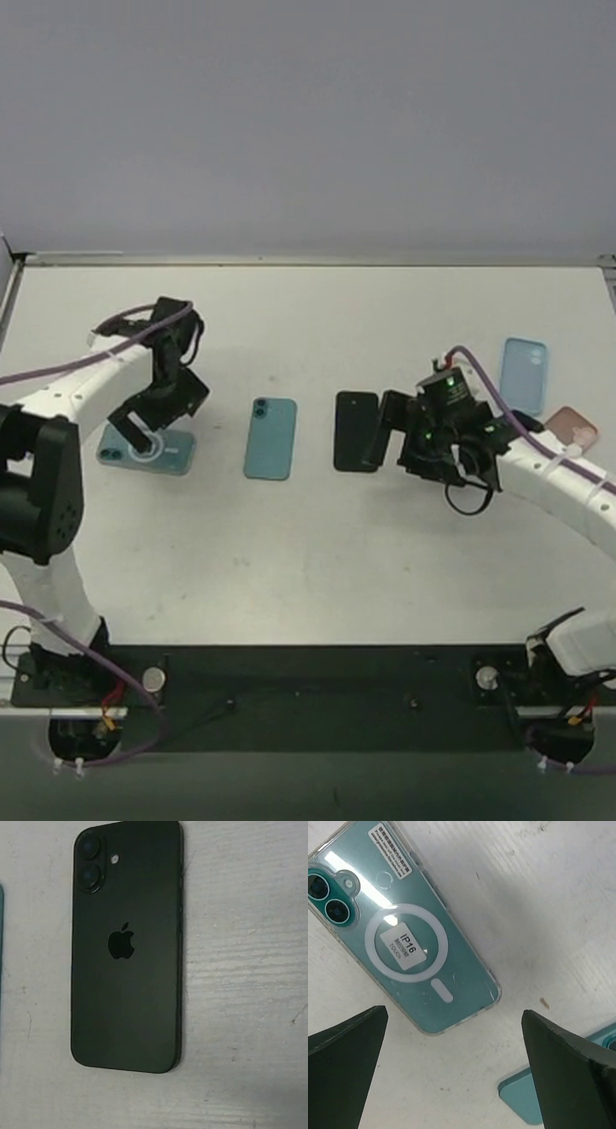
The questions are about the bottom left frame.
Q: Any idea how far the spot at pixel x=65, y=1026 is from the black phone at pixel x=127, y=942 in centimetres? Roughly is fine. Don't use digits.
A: seven centimetres
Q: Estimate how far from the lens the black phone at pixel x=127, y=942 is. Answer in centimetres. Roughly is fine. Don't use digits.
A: twenty centimetres
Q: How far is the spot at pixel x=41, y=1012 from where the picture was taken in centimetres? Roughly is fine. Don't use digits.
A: twenty-four centimetres
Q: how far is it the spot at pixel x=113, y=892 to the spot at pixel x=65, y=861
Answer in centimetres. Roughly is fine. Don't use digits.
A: four centimetres
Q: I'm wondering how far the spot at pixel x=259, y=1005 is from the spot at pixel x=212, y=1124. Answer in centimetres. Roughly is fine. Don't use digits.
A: seven centimetres
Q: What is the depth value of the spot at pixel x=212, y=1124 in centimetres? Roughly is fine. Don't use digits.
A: twenty-one centimetres
